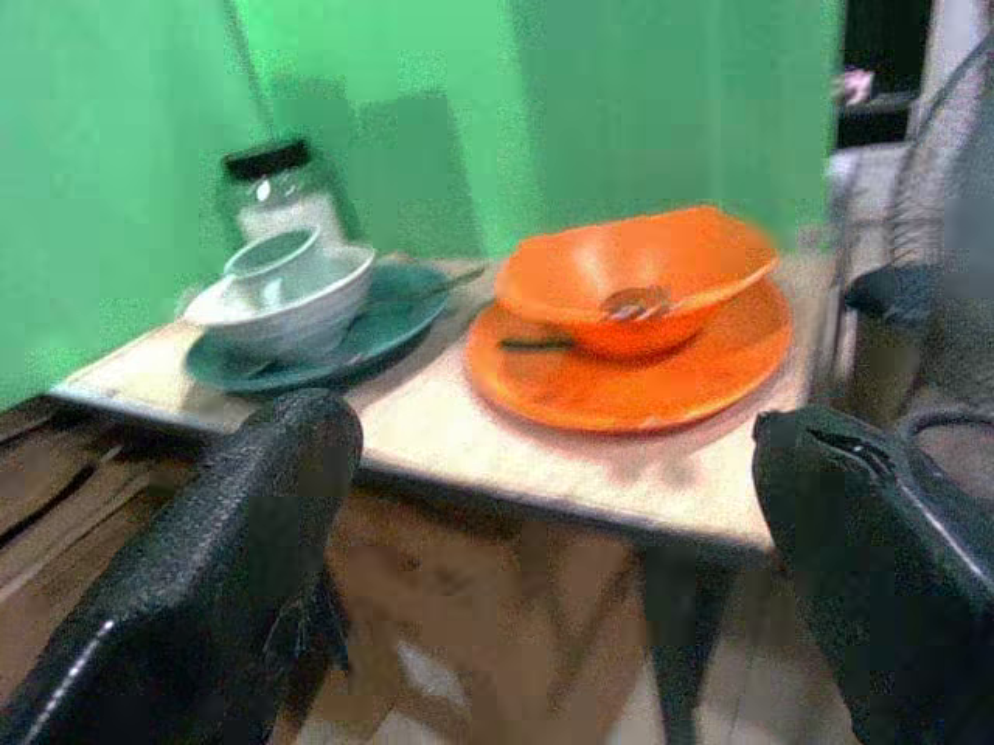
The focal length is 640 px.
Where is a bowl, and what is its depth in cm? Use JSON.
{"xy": [695, 275], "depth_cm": 44.3}
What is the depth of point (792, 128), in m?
0.464
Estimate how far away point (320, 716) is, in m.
0.902
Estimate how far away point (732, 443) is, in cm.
31.9
